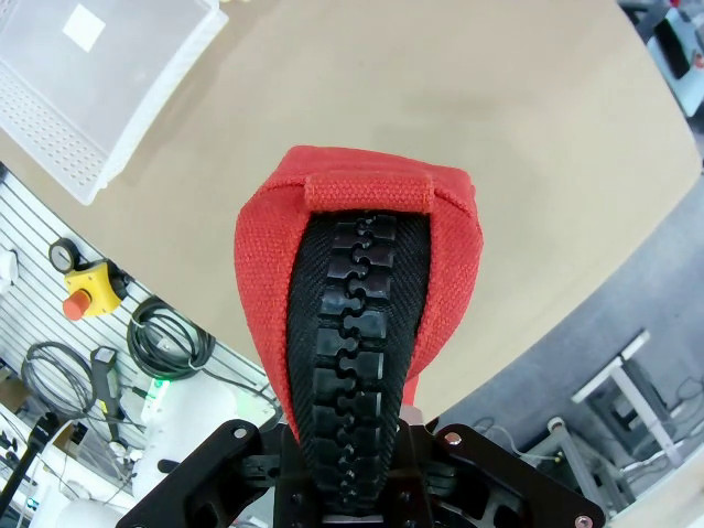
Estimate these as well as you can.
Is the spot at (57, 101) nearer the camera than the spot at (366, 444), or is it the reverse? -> the spot at (366, 444)
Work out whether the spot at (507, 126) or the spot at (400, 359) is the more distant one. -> the spot at (507, 126)
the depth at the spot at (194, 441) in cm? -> 53.8 cm
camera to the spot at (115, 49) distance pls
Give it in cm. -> 30.7 cm
